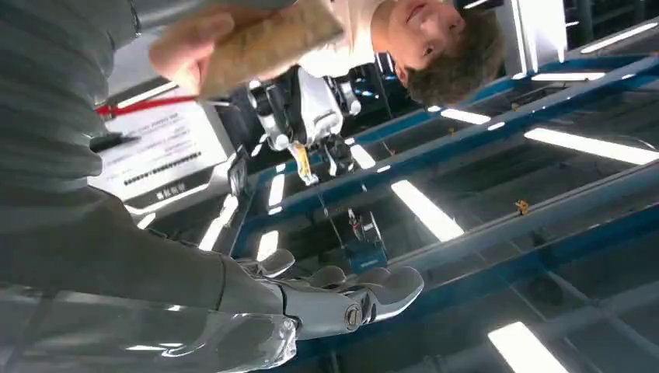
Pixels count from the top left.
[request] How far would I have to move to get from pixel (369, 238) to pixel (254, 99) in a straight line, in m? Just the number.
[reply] 1.16
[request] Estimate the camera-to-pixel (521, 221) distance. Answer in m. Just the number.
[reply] 2.27
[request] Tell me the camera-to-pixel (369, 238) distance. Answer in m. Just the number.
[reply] 2.26
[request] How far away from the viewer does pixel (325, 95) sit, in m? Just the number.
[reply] 1.90
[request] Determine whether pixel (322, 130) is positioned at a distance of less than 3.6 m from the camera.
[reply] Yes
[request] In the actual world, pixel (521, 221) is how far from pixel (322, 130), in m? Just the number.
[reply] 1.50
